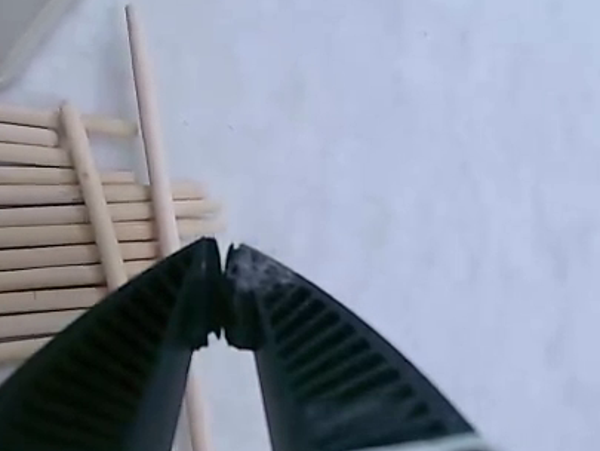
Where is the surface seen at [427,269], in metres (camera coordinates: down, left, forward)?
(0.014, -0.041, 0.217)

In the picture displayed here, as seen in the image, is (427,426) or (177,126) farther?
(177,126)

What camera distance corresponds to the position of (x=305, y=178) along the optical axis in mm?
218

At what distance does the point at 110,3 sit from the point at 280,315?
156 millimetres

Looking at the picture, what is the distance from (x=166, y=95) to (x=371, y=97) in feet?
0.234

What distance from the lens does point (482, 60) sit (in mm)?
251

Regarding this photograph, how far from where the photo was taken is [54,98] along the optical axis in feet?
0.673

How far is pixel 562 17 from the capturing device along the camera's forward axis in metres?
0.267

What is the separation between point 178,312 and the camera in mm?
113

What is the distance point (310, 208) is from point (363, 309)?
36mm

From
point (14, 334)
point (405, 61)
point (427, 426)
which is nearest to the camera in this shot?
point (427, 426)

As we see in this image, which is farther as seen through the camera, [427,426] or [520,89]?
[520,89]

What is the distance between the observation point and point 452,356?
0.210 meters

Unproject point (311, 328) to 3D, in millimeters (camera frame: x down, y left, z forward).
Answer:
(16, -2, 108)

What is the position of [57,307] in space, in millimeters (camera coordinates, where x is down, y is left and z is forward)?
(22, 66, 181)

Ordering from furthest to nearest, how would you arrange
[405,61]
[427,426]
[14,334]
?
1. [405,61]
2. [14,334]
3. [427,426]

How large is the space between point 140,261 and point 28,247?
0.100ft

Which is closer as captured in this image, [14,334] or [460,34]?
[14,334]

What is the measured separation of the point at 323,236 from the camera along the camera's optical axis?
0.213 metres

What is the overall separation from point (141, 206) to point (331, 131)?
7.0cm

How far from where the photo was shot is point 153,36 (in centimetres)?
22.2

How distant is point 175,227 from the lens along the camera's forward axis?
196 millimetres

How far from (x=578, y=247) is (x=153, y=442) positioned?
17.9 cm
